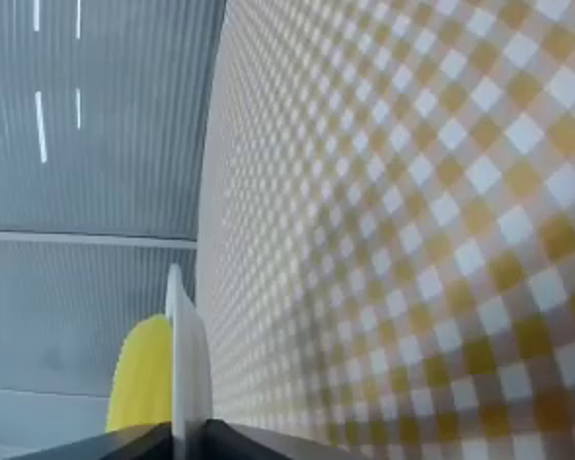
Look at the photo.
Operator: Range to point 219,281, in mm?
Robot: 435
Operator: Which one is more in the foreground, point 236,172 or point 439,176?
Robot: point 439,176
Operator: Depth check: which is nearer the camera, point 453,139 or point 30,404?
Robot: point 453,139
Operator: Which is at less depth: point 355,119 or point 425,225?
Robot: point 425,225
